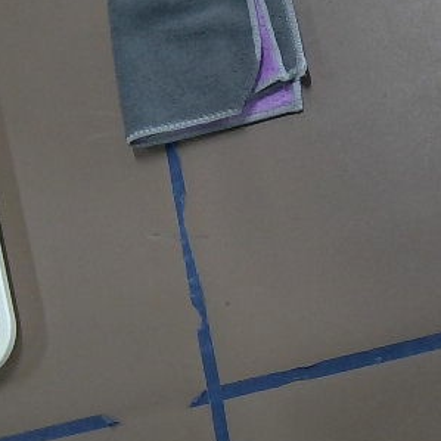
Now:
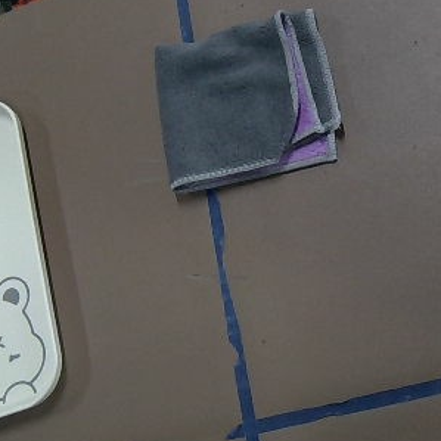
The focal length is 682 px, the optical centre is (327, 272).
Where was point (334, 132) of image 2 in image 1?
[299, 79]
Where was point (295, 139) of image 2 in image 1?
[258, 88]
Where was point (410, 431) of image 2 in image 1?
[382, 394]
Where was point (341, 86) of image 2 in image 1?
[307, 30]
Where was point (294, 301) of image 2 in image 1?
[259, 261]
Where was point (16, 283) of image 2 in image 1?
out of view
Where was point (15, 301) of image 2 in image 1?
out of view
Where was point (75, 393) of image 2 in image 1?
[32, 360]
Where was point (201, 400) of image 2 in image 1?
[163, 366]
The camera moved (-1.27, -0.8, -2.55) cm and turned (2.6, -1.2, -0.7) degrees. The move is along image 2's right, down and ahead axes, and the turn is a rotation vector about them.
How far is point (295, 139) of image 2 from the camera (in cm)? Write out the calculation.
Match in image 1: (258, 88)
Lens distortion: small
Without the rotation = (258, 88) rotated by (-2.6, 1.2, 0.7) degrees = (275, 120)
Disparity in x = 275 − 295 = -20 px
Pixels from centre = 275 − 327 = -52 px
Depth = (focal length × move right − pixels from centre × move ahead) ÷ disparity = (682 × (-1.27) − (-52) × (-2.55)) ÷ (-20) = (-866.14 − 132.6) ÷ (-20) = -998.74 ÷ (-20) = 49.9 cm
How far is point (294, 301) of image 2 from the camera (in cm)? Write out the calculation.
Match in image 1: (259, 261)
Lens distortion: small
Without the rotation = (259, 261) rotated by (-2.6, 1.2, 0.7) degrees = (273, 291)
Disparity in x = 273 − 294 = -21 px
Pixels from centre = 273 − 327 = -54 px
Depth = (focal length × move right − pixels from centre × move ahead) ÷ disparity = (682 × (-1.27) − (-54) × (-2.55)) ÷ (-21) = (-866.14 − 137.7) ÷ (-21) = -1003.84 ÷ (-21) = 47.8 cm
